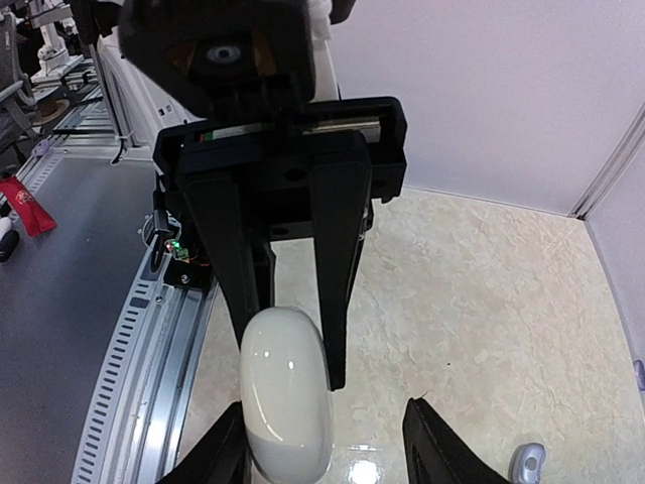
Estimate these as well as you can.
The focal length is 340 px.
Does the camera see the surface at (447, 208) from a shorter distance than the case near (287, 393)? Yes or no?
no
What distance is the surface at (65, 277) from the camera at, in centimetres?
42.9 centimetres
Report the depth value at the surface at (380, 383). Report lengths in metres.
0.390 metres
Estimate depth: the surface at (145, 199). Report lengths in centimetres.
54.2 centimetres
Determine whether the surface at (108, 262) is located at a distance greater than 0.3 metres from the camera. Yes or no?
yes
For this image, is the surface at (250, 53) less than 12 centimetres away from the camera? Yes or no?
yes
